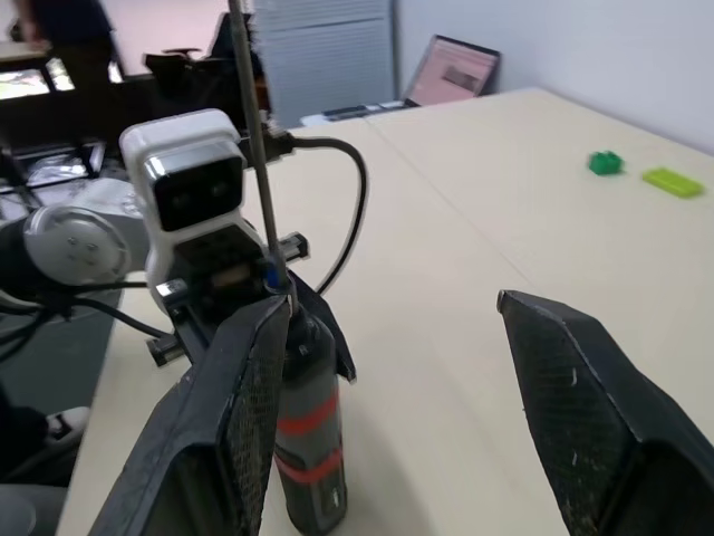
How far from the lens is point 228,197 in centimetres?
19.9

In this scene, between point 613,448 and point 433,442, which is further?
point 433,442

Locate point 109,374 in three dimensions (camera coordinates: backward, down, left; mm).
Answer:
(-362, 90, 206)

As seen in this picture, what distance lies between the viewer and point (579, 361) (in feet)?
0.226

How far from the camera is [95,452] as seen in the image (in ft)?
1.005

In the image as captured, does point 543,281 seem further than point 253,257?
Yes

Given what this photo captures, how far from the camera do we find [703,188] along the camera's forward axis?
0.512 m

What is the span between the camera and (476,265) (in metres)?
0.430

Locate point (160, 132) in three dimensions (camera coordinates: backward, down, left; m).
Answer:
(-0.174, -0.055, 0.078)

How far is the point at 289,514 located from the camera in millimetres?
237

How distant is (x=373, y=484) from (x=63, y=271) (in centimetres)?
23.3

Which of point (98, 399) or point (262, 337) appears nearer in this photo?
point (262, 337)

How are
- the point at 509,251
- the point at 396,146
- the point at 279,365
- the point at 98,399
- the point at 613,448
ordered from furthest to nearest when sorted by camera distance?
the point at 396,146 → the point at 509,251 → the point at 98,399 → the point at 279,365 → the point at 613,448

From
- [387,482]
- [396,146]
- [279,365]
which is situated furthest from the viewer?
[396,146]

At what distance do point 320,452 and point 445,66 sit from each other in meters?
1.097

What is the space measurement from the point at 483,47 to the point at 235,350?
3.575ft

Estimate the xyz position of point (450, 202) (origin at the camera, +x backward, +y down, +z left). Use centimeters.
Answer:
(-53.3, -7.9, -11.9)

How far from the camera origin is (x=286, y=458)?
0.196 meters

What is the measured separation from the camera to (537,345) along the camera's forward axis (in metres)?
0.084

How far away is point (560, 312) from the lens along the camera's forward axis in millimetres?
81

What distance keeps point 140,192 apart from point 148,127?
28mm

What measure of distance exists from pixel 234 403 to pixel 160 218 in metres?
0.144
